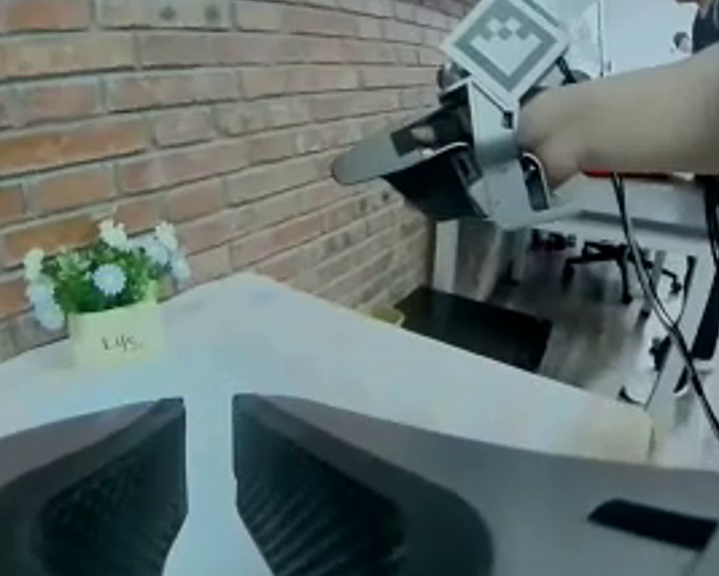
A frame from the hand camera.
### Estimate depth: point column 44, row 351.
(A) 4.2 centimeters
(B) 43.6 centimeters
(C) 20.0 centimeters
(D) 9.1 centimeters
(B)

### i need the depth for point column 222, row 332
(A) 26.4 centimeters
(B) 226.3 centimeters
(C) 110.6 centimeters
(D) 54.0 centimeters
(D)

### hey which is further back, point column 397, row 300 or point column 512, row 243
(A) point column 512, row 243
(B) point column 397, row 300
(A)

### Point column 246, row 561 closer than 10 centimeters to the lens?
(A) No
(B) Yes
(A)

